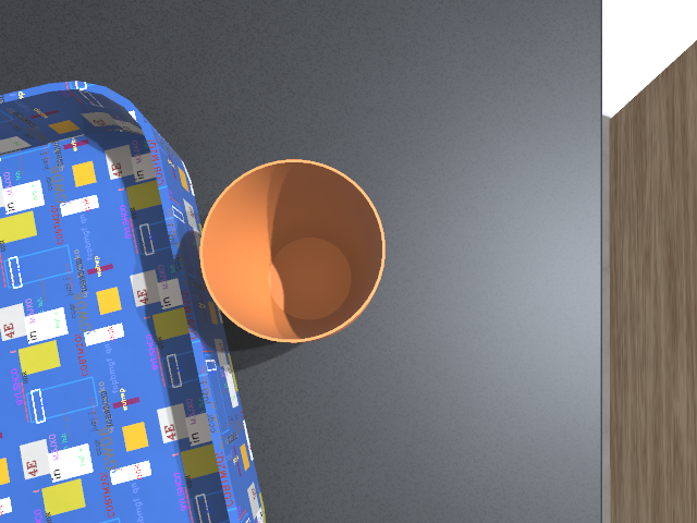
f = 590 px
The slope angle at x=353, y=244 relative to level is 75°.
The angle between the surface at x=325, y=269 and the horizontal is 0°.
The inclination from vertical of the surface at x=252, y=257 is 14°.
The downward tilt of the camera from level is 81°.
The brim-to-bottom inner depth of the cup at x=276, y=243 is 4.5 inches.
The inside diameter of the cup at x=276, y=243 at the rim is 3.4 inches.
